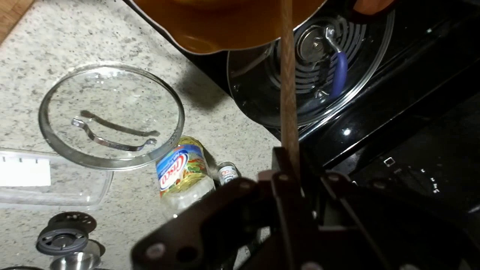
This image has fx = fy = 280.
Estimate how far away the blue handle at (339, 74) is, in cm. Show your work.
True span ≈ 6.9 cm
Edge pixels: (337, 97), (343, 52)
Span in pixels = √((343 - 337)² + (97 - 52)²) = 45 px
Depth = focal length × true span / span in pixels = 280 × 6.9 / 45 = 42.9 cm
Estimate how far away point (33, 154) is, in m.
0.491
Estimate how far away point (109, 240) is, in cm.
73.8
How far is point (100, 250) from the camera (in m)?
0.751
